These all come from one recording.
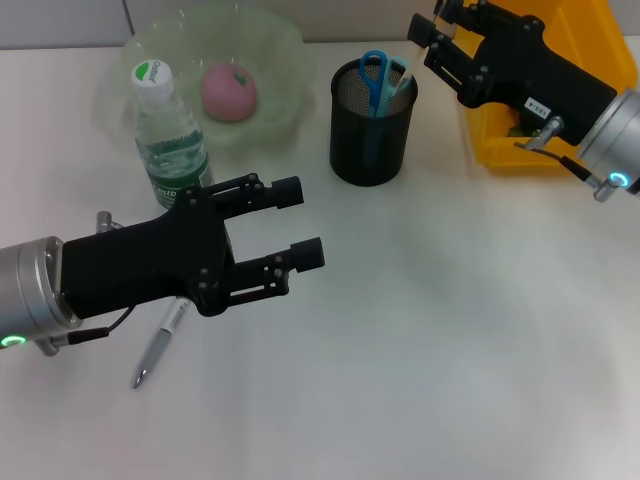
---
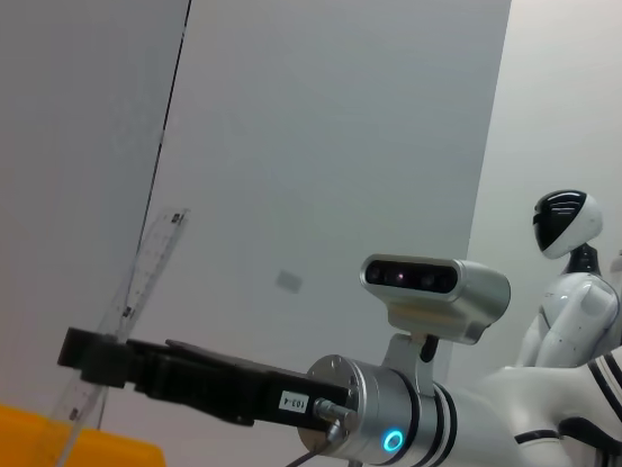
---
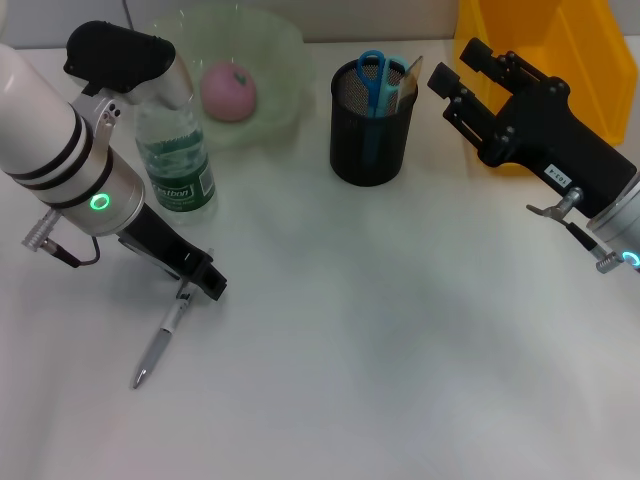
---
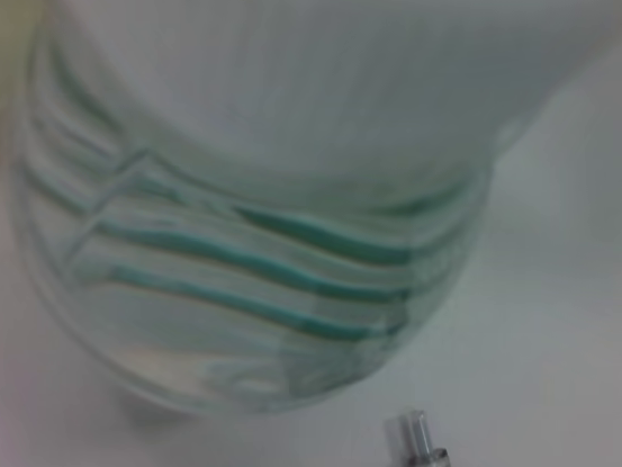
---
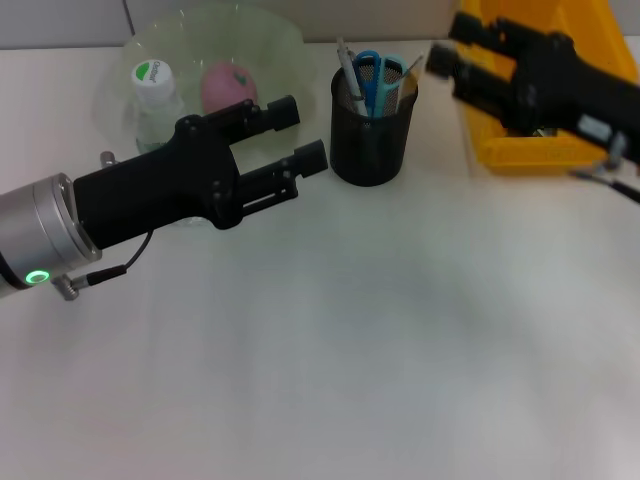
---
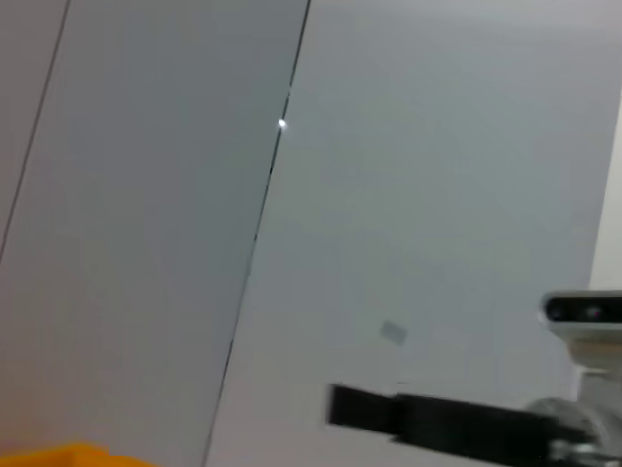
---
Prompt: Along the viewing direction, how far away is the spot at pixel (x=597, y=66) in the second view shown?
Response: Approx. 270 cm

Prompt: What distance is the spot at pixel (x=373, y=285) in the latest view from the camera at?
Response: Approx. 82 cm

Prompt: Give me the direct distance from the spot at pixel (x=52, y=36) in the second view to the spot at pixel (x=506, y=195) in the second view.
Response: Approx. 227 cm

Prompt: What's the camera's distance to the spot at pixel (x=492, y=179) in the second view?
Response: Approx. 269 cm

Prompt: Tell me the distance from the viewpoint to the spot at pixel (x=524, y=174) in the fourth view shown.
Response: Approx. 22 cm

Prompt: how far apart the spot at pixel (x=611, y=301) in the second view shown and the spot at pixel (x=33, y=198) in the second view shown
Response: Approx. 159 cm

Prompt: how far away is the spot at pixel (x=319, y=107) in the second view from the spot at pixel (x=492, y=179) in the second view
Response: Approx. 197 cm

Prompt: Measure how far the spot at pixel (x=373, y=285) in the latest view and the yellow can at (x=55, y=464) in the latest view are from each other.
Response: Approx. 41 cm

